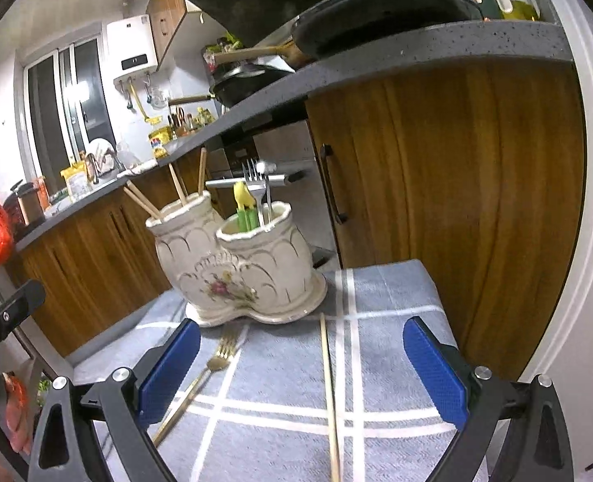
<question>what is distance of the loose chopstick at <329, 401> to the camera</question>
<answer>From where the picture was taken, the loose chopstick at <329, 401> is about 17.4 centimeters away.</answer>
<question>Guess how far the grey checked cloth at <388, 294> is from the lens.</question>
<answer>The estimated depth of the grey checked cloth at <388, 294> from the camera is 26.8 centimeters.</answer>
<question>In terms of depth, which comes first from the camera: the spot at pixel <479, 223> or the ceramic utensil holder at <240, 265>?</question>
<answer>In the comparison between the spot at pixel <479, 223> and the ceramic utensil holder at <240, 265>, the closer to the camera is the ceramic utensil holder at <240, 265>.</answer>
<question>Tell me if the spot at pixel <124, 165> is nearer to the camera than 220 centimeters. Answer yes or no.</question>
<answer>Yes</answer>
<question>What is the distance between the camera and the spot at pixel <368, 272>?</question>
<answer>The scene depth at the spot at pixel <368, 272> is 31.3 centimeters.</answer>
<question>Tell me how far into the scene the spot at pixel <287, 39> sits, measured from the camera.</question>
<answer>In camera coordinates, the spot at pixel <287, 39> has a depth of 94.0 centimeters.</answer>
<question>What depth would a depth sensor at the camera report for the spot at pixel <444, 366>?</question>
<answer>The distance from the camera to the spot at pixel <444, 366> is 7.0 centimeters.</answer>
